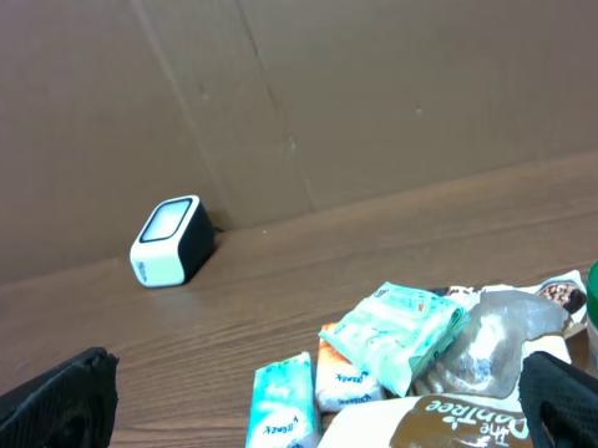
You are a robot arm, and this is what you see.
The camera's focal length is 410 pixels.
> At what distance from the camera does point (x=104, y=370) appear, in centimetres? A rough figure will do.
I'd say 9 cm.
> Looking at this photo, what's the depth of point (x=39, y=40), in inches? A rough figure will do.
About 25 in.
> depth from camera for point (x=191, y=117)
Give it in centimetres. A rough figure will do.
About 63 cm from the camera.
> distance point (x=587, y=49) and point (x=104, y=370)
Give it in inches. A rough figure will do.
The distance is about 24 in.
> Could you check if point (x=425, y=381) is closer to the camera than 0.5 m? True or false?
True
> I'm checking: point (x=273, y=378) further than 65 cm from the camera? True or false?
False
